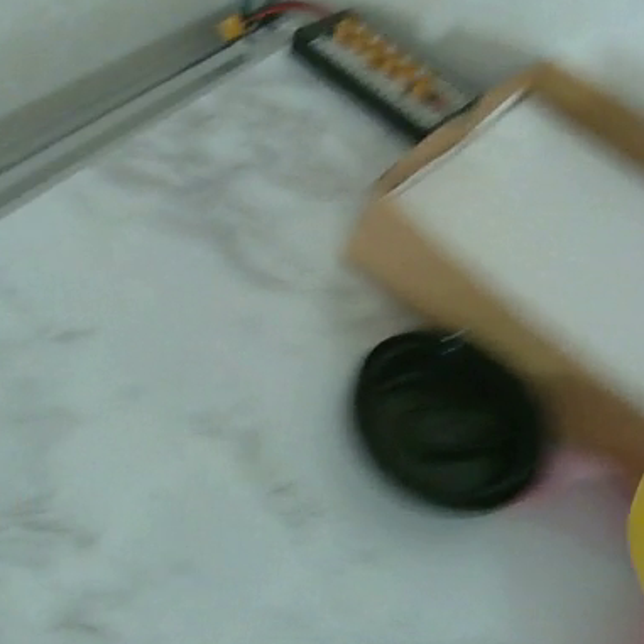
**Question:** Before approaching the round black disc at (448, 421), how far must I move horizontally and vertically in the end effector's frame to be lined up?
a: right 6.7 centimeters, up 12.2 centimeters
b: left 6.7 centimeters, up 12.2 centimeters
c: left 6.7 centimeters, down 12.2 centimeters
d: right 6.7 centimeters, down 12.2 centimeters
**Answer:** d

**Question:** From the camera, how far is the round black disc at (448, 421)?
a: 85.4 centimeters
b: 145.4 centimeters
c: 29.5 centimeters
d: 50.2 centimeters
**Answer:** c

